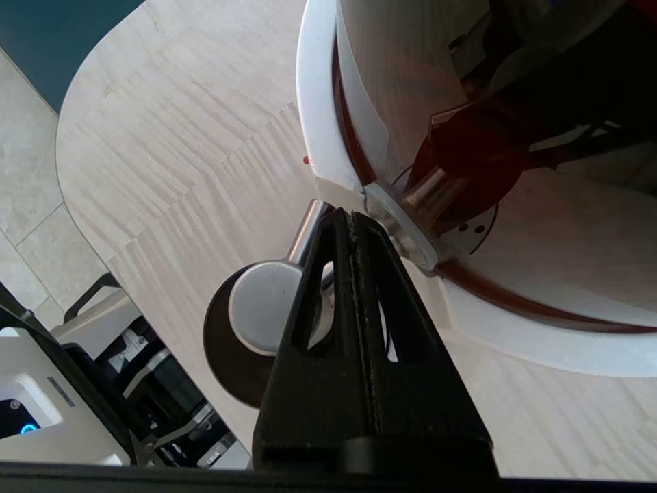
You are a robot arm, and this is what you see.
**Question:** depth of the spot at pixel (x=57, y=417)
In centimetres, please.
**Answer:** It's roughly 38.5 cm from the lens.

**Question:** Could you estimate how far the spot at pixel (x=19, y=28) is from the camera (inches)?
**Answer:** Depth: 32.7 in.

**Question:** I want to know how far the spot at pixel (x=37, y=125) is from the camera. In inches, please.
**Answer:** Maybe 51.8 in.

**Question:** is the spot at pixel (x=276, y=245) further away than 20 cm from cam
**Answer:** Yep

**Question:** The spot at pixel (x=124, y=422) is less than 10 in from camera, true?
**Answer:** Nope

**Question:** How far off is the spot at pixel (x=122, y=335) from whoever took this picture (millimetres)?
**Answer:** 952 mm from the camera.

